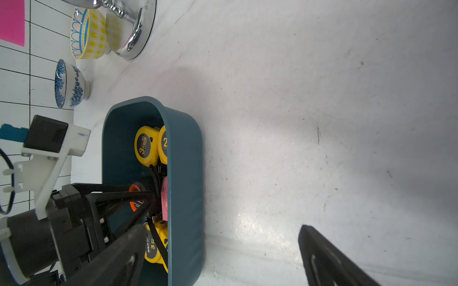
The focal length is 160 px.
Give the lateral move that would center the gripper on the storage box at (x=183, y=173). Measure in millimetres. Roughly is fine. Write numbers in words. Left: forty-five millimetres
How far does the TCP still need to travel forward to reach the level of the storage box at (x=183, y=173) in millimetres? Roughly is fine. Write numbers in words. Eighty-two millimetres
